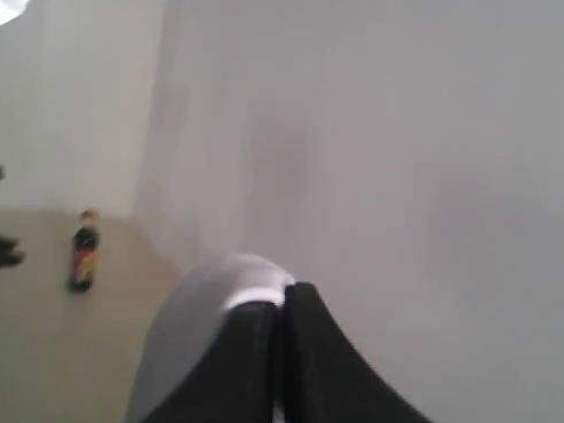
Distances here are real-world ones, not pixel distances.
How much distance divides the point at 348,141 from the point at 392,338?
36.8 cm

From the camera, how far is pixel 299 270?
4.067 ft

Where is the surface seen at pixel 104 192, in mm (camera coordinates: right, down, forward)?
(-679, -73, 2156)

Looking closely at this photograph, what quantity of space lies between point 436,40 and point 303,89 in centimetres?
38.6

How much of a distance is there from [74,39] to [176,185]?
62.0cm

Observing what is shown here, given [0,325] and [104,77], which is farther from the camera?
[104,77]

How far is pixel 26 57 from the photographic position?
6.084 ft

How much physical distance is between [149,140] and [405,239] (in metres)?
1.376

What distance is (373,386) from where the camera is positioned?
0.081 meters

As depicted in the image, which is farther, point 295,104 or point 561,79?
point 295,104

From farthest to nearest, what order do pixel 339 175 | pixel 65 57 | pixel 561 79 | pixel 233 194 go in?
pixel 65 57, pixel 233 194, pixel 339 175, pixel 561 79

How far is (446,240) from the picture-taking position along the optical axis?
0.883m

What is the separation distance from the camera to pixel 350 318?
108.9 centimetres

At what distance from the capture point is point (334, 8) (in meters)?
1.095

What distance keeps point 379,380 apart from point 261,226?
1.300m

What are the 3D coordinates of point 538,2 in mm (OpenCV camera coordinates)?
(332, -271, 724)

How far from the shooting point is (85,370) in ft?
4.033

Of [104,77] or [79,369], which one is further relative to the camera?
[104,77]

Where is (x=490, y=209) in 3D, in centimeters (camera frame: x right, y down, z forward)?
(29.6, -0.3, 81.2)

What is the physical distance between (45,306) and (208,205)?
1.655ft

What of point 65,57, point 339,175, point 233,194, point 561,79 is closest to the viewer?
point 561,79

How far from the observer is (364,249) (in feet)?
3.451

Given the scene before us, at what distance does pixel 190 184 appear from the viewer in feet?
5.790
